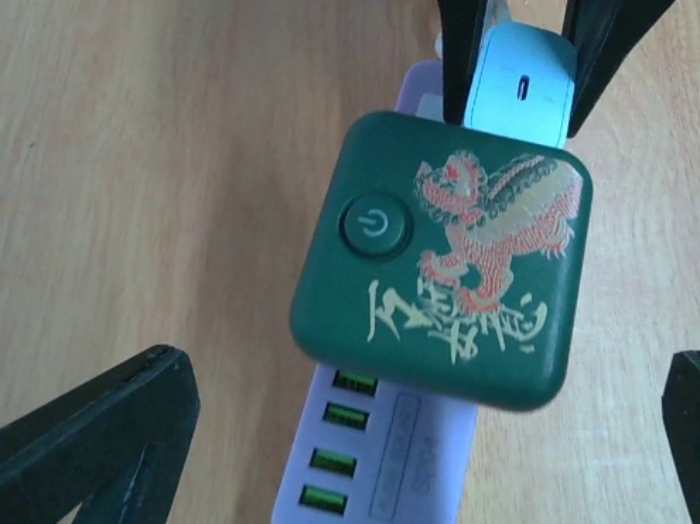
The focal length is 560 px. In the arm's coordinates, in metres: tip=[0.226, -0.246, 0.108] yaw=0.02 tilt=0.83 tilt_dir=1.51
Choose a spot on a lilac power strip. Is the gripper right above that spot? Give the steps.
Lilac power strip: at (375, 459)
Where the gripper would land: (427, 382)
Error right in the picture ~ -0.010 m
Error up in the picture ~ -0.017 m
Picture right, in the arm's axes = (cos(yaw), sin(yaw)) = (cos(0.02), sin(0.02)) = (1.000, 0.020)
Picture up, in the arm's axes = (-sin(yaw), cos(yaw)) = (-0.020, 1.000)
Move = error right * picture right + error up * picture up = -0.010 * (1.000, 0.020) + (-0.017) * (-0.020, 1.000) = (-0.010, -0.017) m
Goal = tip + move = (0.226, -0.246) + (-0.010, -0.017) = (0.216, -0.263) m
Distance to move = sqrt((-0.010)**2 + (-0.017)**2) = 0.01972 m
Lined up (within 0.02 m)? 0.01972 < 0.02, so yes
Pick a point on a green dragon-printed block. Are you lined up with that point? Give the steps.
Green dragon-printed block: at (446, 259)
Where the gripper would land: (427, 382)
Error right in the picture ~ 0.003 m
Error up in the picture ~ 0.023 m
Picture right, in the arm's axes = (cos(yaw), sin(yaw)) = (cos(0.02), sin(0.02)) = (1.000, 0.020)
Picture up, in the arm's axes = (-sin(yaw), cos(yaw)) = (-0.020, 1.000)
Move = error right * picture right + error up * picture up = 0.003 * (1.000, 0.020) + 0.023 * (-0.020, 1.000) = (0.003, 0.023) m
Goal = tip + move = (0.226, -0.246) + (0.003, 0.023) = (0.229, -0.223) m
Distance to move = sqrt(0.003**2 + 0.023**2) = 0.023 m
Lined up (within 0.02 m)? 0.023 >= 0.02, so no
